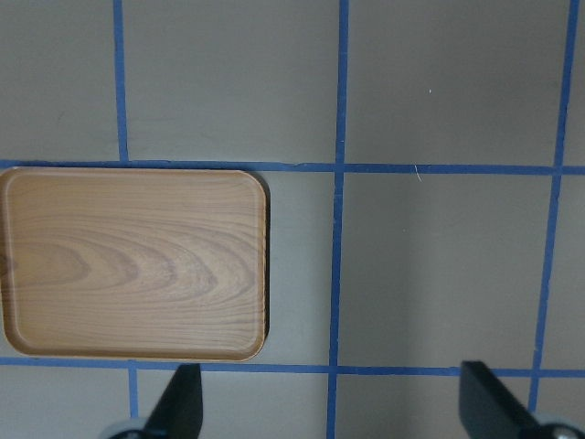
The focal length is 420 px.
* **range to point [540, 54]:** 0.452 m
* **range to point [473, 301]:** 0.491 m
* **estimated depth of point [457, 293]:** 0.490 m
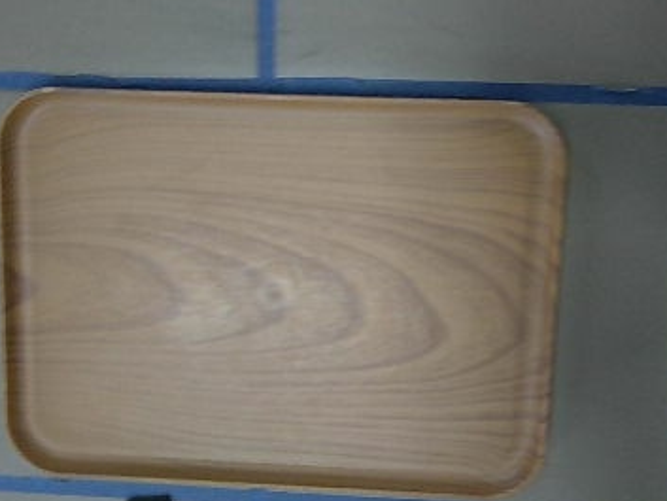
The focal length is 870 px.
* **range to point [412, 97]:** 0.464 m
* **range to point [382, 445]:** 0.506 m
* **estimated depth of point [290, 360]:** 0.501 m
